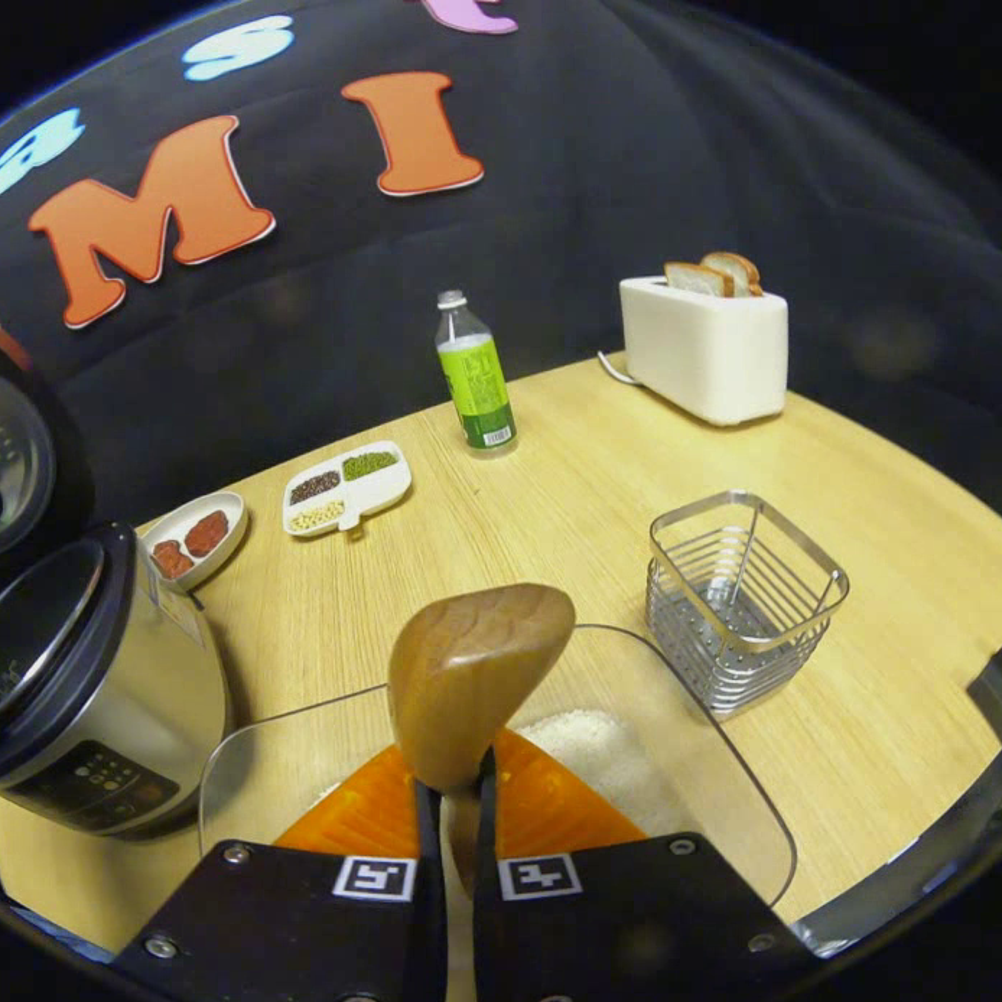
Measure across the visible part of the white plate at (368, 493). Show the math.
True span ≈ 16.3 cm
Edge pixels: (282, 518), (407, 464)
Span in the image = √((407 - 282)² + (518 - 464)²) = 136 px
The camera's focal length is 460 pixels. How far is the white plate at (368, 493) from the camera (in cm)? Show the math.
Distance from the camera = focal length × true span / span in the image = 460 × 16.3 / 136 = 55.1 cm
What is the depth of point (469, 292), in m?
0.62
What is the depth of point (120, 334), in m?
0.50
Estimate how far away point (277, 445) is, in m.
0.71
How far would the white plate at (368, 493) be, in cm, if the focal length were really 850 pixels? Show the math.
Distance from the camera = focal length × true span / span in the image = 850 × 16.3 / 136 = 101.9 cm
